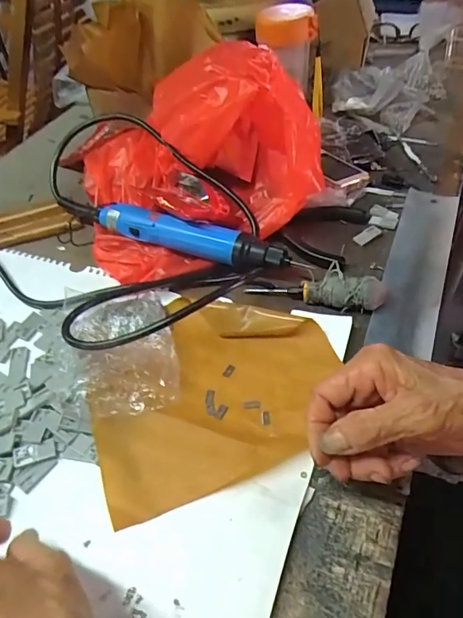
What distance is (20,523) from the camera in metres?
0.304

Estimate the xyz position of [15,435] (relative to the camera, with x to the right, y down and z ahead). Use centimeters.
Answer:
(-15.9, 9.3, 33.3)

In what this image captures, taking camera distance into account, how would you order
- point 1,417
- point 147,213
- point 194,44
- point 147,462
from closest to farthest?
point 147,462 < point 1,417 < point 147,213 < point 194,44

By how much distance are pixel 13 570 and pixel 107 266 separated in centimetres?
29.3

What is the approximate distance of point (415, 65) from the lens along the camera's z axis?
2.085ft

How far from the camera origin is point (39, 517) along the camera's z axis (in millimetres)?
304

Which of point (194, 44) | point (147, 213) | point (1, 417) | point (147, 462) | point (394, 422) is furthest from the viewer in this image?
point (194, 44)

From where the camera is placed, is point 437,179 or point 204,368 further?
point 437,179

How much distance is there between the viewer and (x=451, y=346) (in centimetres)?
120.2

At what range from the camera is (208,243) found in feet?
1.442

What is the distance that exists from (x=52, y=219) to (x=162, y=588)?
41.8cm

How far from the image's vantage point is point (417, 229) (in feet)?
1.508

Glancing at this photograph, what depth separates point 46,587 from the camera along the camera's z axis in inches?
8.06

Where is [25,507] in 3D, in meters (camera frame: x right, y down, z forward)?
(-0.141, 0.136, 0.309)

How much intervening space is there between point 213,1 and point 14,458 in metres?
0.707

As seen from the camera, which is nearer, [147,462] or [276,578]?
[276,578]

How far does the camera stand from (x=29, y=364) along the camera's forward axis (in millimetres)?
392

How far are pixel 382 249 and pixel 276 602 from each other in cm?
33.1

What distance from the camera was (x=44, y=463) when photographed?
0.325 metres

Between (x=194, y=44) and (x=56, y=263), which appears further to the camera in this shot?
(x=194, y=44)

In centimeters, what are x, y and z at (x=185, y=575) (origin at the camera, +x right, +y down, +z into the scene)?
(-2.7, 15.7, 26.7)

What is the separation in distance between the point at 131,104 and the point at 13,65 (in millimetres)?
819

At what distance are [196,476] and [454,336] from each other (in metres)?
1.087
